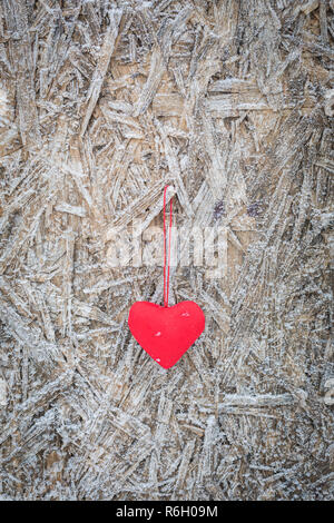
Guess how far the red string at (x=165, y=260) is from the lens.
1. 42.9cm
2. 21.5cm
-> 1
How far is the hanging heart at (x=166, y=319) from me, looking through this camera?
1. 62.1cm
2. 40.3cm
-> 2
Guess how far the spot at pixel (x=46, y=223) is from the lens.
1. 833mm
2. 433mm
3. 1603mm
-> 2
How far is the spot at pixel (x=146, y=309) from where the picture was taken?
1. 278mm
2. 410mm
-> 2
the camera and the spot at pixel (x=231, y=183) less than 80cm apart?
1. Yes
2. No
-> 1
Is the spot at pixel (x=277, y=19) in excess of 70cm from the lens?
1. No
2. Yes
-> 1
